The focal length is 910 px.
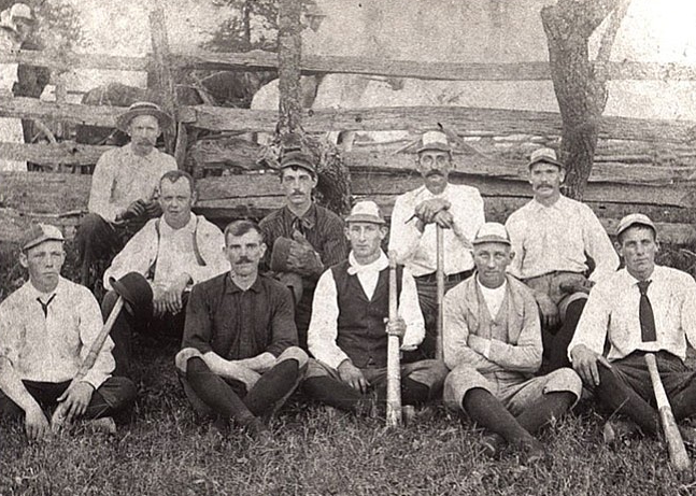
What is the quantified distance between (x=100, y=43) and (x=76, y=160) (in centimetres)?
95

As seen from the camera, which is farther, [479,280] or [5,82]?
[5,82]

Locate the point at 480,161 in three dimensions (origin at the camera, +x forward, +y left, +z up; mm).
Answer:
(5715, -831, 541)

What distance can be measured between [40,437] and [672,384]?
2793 mm

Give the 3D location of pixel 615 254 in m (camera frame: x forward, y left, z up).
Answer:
(4.96, -1.46, -0.04)

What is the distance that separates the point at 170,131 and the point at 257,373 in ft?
6.79

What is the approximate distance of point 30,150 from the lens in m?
5.56

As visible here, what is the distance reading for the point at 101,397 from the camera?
420 centimetres

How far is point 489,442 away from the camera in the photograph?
3.73m

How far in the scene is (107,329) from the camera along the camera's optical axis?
4.38 metres

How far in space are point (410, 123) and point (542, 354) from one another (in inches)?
73.0

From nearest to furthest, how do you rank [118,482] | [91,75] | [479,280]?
[118,482], [479,280], [91,75]

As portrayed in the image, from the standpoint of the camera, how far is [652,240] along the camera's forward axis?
4.22m

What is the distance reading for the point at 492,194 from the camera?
5691mm

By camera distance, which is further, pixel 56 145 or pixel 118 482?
pixel 56 145

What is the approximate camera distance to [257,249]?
4.41 meters

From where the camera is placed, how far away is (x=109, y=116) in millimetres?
5544

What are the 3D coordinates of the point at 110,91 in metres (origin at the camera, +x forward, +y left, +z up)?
(5.41, 1.41, 0.93)

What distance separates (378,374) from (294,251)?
0.85 m

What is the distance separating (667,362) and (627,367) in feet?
0.60

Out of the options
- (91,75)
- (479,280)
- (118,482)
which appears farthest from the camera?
(91,75)

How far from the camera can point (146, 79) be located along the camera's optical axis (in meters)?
5.42

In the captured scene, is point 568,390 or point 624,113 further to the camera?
point 624,113
